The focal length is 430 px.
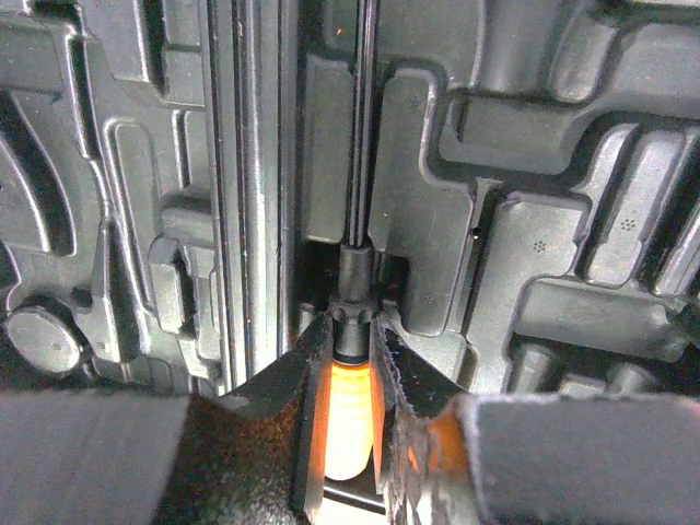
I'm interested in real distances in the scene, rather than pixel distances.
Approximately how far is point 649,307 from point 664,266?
0.015m

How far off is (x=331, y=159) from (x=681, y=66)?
0.270 feet

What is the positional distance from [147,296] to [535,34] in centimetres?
15.5

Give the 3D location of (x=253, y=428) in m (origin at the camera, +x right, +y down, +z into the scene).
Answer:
(-0.010, 0.017, 0.044)

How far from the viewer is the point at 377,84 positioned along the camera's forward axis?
102mm

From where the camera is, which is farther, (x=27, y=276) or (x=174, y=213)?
(x=27, y=276)

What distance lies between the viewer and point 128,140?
136 mm

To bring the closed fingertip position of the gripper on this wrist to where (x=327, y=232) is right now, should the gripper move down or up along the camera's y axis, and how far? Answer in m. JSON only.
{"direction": "up", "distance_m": 0.029}

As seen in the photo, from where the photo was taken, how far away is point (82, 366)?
19.4 cm

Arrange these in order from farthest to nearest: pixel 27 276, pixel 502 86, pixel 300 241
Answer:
pixel 27 276, pixel 300 241, pixel 502 86

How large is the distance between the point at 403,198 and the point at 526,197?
3.2 cm

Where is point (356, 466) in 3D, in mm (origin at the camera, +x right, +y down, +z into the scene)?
(1, 71, 153)

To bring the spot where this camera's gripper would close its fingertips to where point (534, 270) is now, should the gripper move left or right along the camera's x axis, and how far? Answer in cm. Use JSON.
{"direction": "right", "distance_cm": 5.1}

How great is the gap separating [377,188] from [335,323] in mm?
44

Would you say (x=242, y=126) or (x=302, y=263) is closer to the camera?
(x=242, y=126)

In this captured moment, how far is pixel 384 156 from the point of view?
4.30 inches

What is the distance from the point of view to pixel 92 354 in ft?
0.627

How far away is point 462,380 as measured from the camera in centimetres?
14.4

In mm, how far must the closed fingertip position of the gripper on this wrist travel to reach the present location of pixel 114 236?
94

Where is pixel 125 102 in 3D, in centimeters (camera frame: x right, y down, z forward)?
(-7.0, -5.1, 13.0)

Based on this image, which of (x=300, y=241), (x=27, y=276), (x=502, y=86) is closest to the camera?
(x=502, y=86)

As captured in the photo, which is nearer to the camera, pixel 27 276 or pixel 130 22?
pixel 130 22

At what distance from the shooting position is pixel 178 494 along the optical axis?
0.096 feet

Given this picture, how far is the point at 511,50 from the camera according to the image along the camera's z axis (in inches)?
3.86

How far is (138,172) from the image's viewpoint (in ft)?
0.461

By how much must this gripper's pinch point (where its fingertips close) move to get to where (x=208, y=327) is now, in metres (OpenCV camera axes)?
(-0.053, 0.004, 0.009)

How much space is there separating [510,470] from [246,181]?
10.0cm
